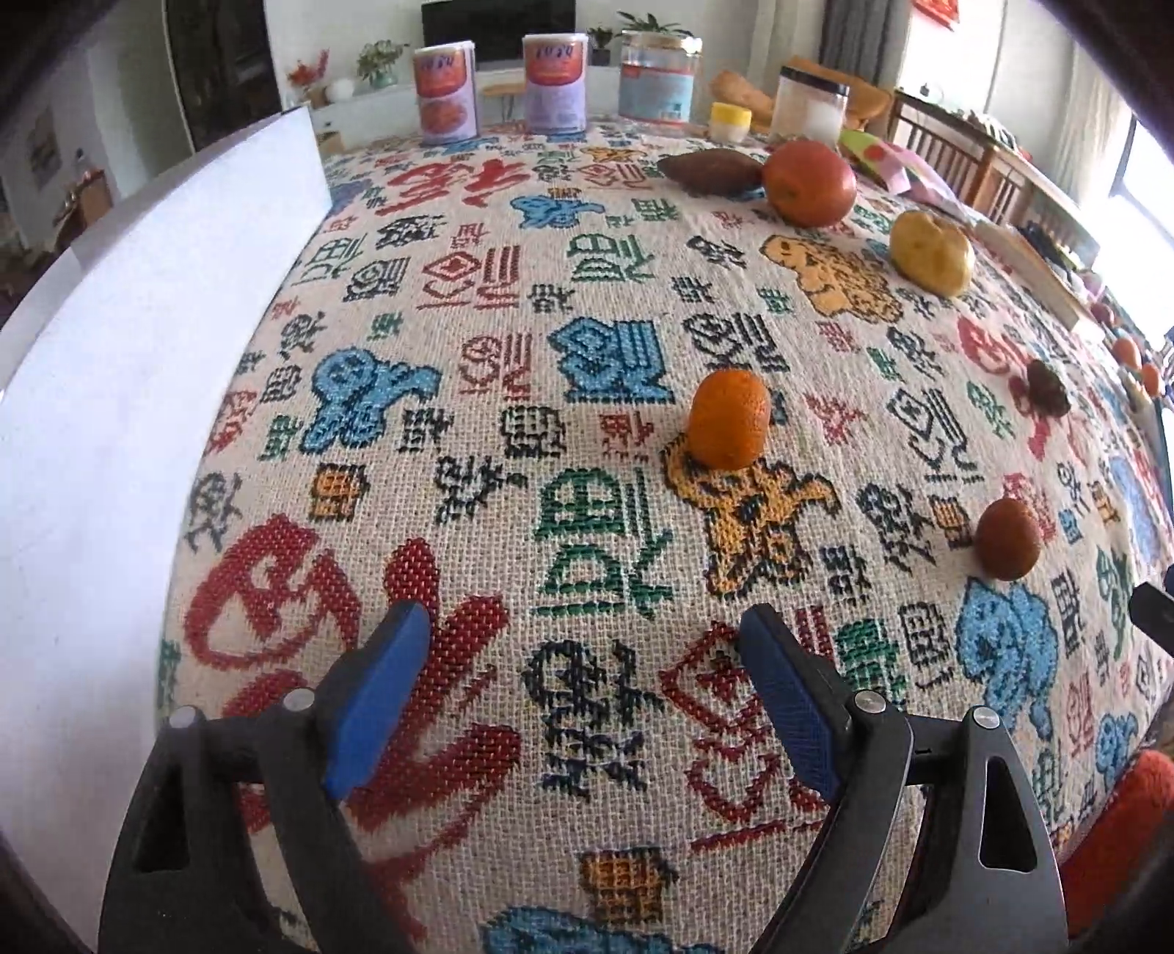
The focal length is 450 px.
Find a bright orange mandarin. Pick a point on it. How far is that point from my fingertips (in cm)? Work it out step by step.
Where the fingertips would meet: at (580, 603), depth: about 13.1 cm
Bright orange mandarin: at (731, 402), depth: about 12.6 cm
Ahead = object depth - fingertip depth = 12.6 - 13.1 = -0.5 cm
Right of the fingertips: about 4.4 cm
Down from the fingertips: about -5.9 cm
Distance = sqrt(ahead^2 + right^2 + down^2) = sqrt((-0.5)^2 + 4.4^2 + (-5.9)^2) = 7.4 cm
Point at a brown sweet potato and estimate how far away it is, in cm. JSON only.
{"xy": [711, 170], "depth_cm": 26.0}
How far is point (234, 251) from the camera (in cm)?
16.0
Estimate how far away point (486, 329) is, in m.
0.184
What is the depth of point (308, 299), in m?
0.206
